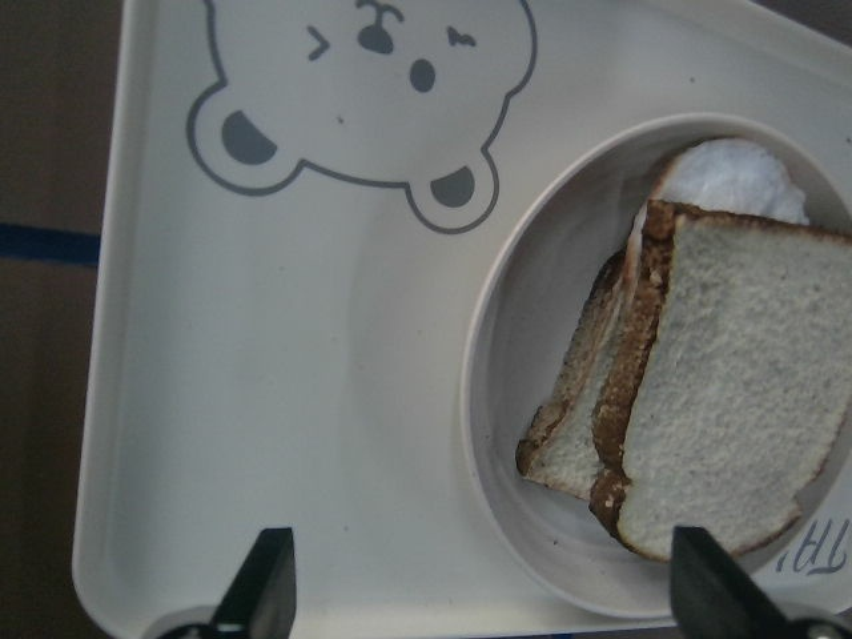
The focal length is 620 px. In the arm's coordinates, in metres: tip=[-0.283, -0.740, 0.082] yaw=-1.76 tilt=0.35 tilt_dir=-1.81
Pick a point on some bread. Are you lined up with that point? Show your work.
Bread: pixel (726, 393)
Going straight down, the gripper lands at: (397, 453)
Gap right in the picture ≈ 0.111 m
Gap up in the picture ≈ 0.022 m
Picture right, in the arm's axes = (cos(yaw), sin(yaw)) = (cos(-1.76), sin(-1.76)) = (-0.188, -0.982)
Picture up, in the arm's axes = (-sin(yaw), cos(yaw)) = (0.982, -0.188)
Move = gap right × picture right + gap up × picture up = 0.111 × (-0.188, -0.982) + 0.022 × (0.982, -0.188) = (0.001, -0.113) m
Goal = tip + move = (-0.283, -0.740) + (0.001, -0.113) = (-0.282, -0.853) m
Length of the move = √(0.001² + (-0.113)²) = 0.113 m
Lined up (within 0.02 m)? 0.113 ≥ 0.02, so no
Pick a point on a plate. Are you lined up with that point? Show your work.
Plate: pixel (542, 273)
Going straight down, the gripper lands at: (397, 453)
Gap right in the picture ≈ 0.055 m
Gap up in the picture ≈ 0.065 m
Picture right, in the arm's axes = (cos(yaw), sin(yaw)) = (cos(-1.76), sin(-1.76)) = (-0.188, -0.982)
Picture up, in the arm's axes = (-sin(yaw), cos(yaw)) = (0.982, -0.188)
Move = gap right × picture right + gap up × picture up = 0.055 × (-0.188, -0.982) + 0.065 × (0.982, -0.188) = (0.053, -0.066) m
Goal = tip + move = (-0.283, -0.740) + (0.053, -0.066) = (-0.230, -0.806) m
Length of the move = √(0.053² + (-0.066)²) = 0.085 m
Lined up (within 0.02 m)? 0.085 ≥ 0.02, so no
